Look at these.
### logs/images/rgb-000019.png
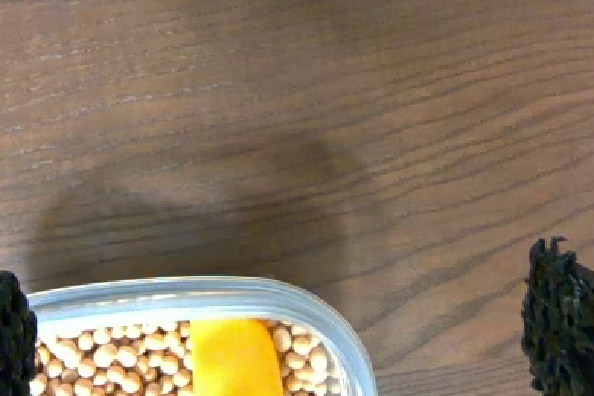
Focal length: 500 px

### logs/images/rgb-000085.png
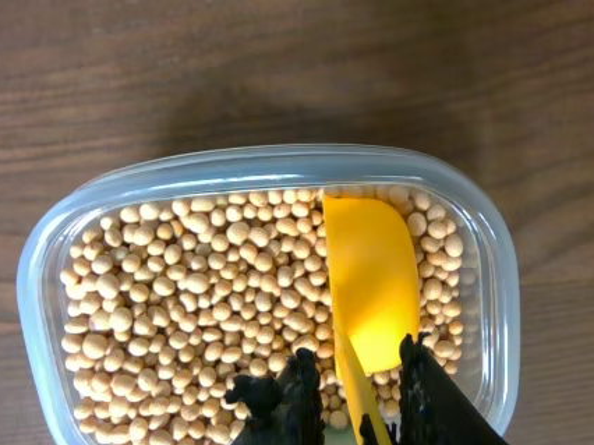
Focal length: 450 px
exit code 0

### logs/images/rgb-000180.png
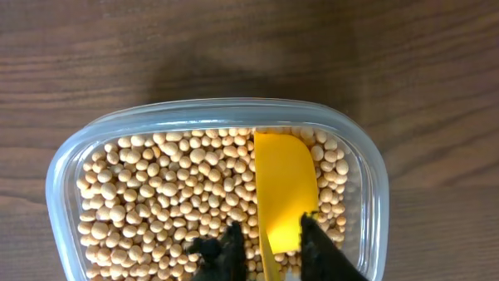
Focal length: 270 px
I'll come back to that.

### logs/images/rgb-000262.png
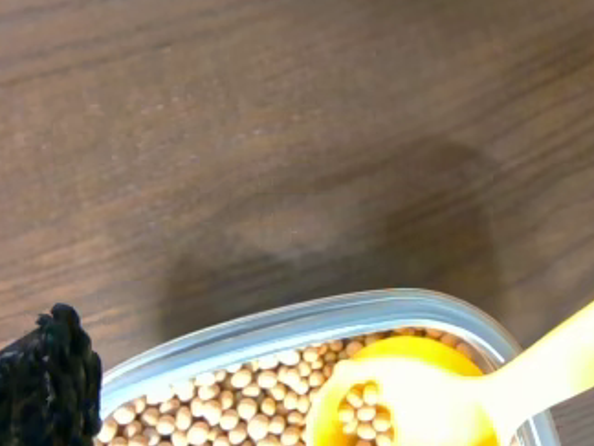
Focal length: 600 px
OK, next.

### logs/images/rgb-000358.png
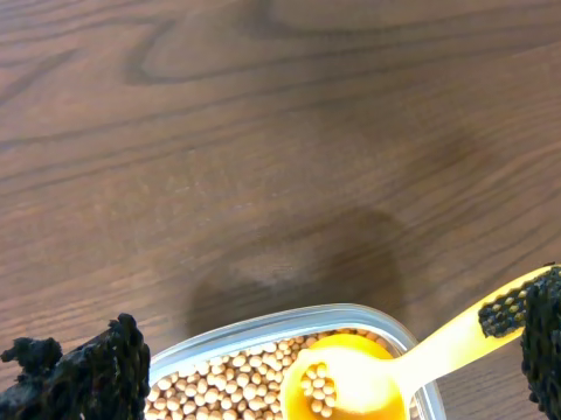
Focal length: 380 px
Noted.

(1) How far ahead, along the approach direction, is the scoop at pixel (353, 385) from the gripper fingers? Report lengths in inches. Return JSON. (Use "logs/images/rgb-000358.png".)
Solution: {"answer_in": 2.3}
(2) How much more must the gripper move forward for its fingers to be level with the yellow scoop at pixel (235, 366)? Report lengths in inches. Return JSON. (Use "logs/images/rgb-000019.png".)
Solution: {"answer_in": 1.8}
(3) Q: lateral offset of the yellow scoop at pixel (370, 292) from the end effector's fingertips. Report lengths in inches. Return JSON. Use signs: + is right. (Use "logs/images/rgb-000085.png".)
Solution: {"right_in": 0.3}
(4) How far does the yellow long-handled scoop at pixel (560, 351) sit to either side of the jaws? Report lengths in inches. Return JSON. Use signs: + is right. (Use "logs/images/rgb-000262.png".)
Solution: {"right_in": 2.1}
